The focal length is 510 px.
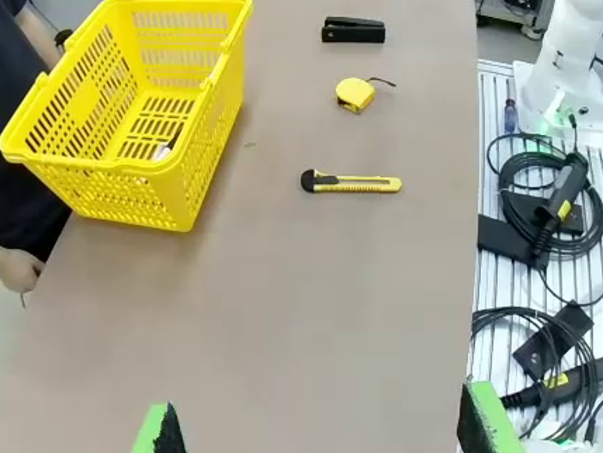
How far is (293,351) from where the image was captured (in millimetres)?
602

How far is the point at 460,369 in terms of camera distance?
57.7 centimetres

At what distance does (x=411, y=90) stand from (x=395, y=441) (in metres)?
0.57

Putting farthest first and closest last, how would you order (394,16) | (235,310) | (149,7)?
(394,16) > (149,7) > (235,310)

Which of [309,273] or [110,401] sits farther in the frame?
[309,273]

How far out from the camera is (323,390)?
1.879 ft

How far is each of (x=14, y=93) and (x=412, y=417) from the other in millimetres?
769

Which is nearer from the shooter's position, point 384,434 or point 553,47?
point 384,434

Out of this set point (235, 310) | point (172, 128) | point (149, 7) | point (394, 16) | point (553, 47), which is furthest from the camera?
point (394, 16)

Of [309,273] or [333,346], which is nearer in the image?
[333,346]

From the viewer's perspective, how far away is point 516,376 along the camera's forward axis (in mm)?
706

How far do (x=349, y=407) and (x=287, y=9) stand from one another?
79.7 cm

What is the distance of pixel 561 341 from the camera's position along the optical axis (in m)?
0.71

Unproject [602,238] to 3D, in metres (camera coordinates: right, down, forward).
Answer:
(0.557, 0.018, 0.829)

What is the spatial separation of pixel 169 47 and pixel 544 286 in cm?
73.6

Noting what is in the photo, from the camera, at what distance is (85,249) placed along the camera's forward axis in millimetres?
693

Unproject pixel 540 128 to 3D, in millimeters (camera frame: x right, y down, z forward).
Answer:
(496, -205, 967)

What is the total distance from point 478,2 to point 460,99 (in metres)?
1.85

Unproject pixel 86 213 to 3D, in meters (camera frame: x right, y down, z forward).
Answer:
(-0.303, -0.021, 0.676)

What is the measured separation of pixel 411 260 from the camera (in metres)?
0.66

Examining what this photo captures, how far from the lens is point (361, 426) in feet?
1.79

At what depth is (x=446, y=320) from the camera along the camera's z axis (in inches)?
24.17

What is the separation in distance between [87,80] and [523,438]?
826 mm
